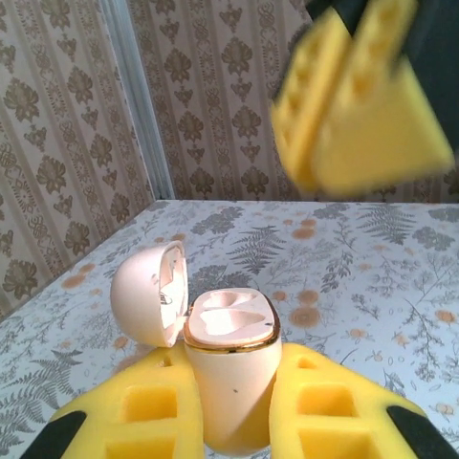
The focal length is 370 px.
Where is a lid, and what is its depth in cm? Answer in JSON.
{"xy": [150, 306], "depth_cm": 7.5}
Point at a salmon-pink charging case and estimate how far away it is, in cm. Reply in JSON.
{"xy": [230, 327], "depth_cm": 8.6}
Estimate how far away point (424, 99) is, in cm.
10.2
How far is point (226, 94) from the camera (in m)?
0.800
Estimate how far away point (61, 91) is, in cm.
70.3
